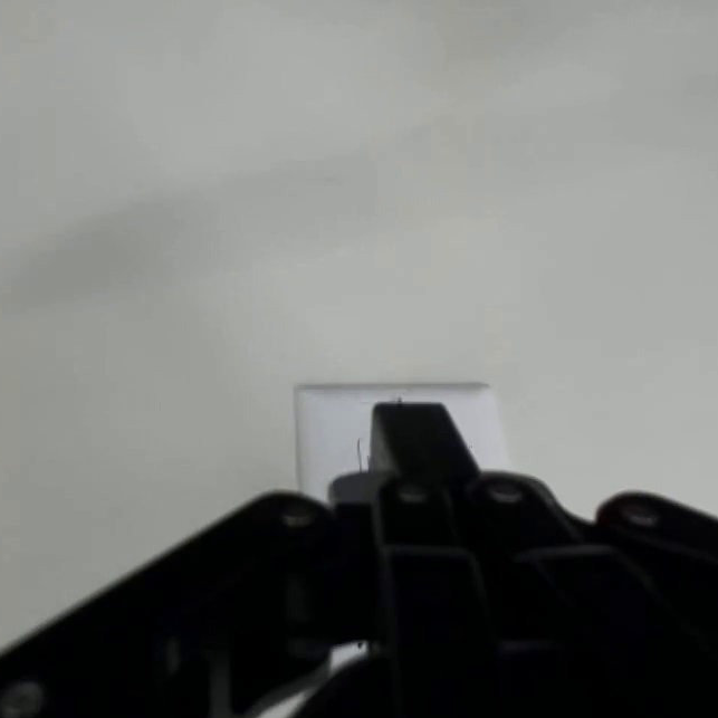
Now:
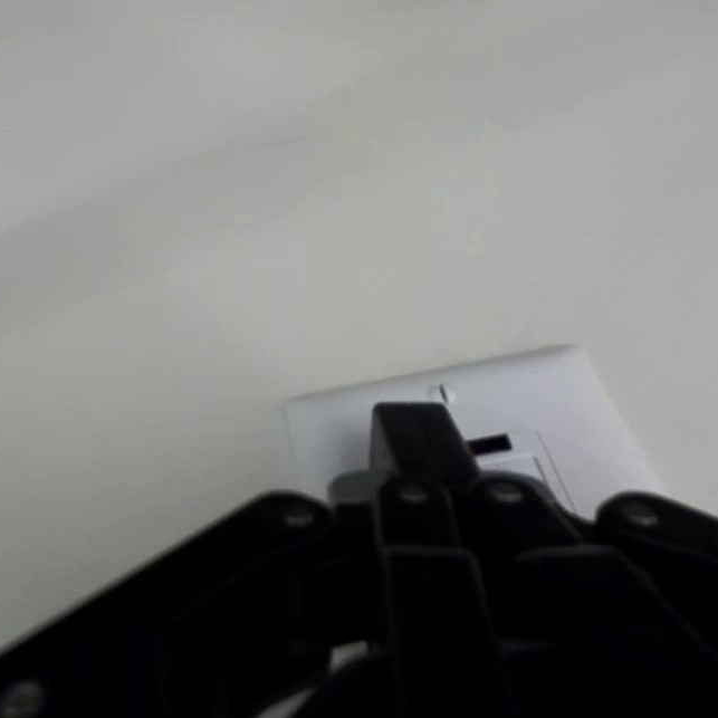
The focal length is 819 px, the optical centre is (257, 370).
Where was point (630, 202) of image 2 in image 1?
[545, 290]
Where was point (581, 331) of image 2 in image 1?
[489, 374]
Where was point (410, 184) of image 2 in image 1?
[403, 244]
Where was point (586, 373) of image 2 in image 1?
[485, 403]
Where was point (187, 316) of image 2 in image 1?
[235, 310]
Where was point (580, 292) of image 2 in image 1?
[496, 347]
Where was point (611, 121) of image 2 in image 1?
[550, 226]
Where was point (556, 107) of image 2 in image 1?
[516, 206]
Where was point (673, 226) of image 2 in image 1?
[568, 313]
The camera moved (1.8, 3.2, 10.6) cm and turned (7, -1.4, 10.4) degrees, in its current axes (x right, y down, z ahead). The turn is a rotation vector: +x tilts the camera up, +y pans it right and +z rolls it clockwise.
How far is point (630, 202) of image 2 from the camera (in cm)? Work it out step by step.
Same point in image 1: (545, 290)
Lens distortion: small
Corrected for the turn = (545, 290) rotated by (-7, 1.4, -10.4) degrees = (555, 337)
Parallax in y = 337 - 202 = 135 px
Pixels from centre = 337 - 370 = -33 px
Depth = (focal length * move down - pixels from centre * move ahead) / parallax = (819 * 3.2 - (-33) * 10.6) / 135 = (2620.8 - (-349.8)) / 135 = 2970.6 / 135 = 22.0 cm
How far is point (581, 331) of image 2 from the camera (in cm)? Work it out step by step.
Same point in image 1: (489, 374)
Lens distortion: small
Corrected for the turn = (489, 374) rotated by (-7, 1.4, -10.4) degrees = (518, 430)
Parallax in y = 430 - 331 = 99 px
Pixels from centre = 430 - 370 = 60 px
Depth = (focal length * move down - pixels from centre * move ahead) / parallax = (819 * 3.2 - 60 * 10.6) / 99 = (2620.8 - 636) / 99 = 1984.8 / 99 = 20.0 cm
